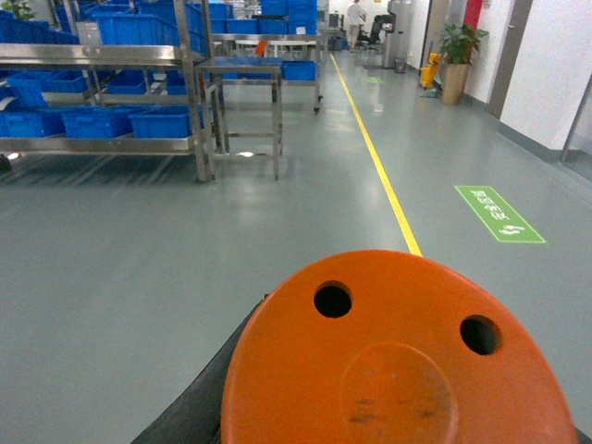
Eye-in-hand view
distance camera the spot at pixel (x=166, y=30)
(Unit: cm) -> 222.2 cm
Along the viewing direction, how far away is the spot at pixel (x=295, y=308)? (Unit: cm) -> 8.1 cm
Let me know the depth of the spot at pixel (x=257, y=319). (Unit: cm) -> 8.0 cm
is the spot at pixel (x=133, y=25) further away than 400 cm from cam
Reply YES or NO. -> NO
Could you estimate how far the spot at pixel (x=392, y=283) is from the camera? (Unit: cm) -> 8.2 cm
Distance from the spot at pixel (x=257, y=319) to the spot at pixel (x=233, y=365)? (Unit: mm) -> 11 mm
